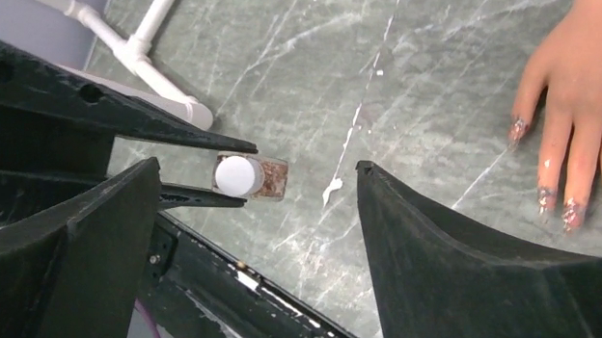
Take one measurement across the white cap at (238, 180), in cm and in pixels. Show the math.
Physical span ≈ 1.6 cm
Opposite edges: (238, 156), (238, 195)
Span in pixels = 195 − 156 = 39 px
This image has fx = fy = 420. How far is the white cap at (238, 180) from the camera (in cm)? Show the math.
Depth = focal length × physical span ÷ span in pixels = 420 × 1.6 ÷ 39 = 17.2 cm
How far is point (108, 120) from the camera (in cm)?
17.0
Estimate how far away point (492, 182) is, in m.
0.365
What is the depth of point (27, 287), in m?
0.071
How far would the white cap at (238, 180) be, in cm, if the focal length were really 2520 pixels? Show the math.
Depth = focal length × physical span ÷ span in pixels = 2520 × 1.6 ÷ 39 = 103.4 cm
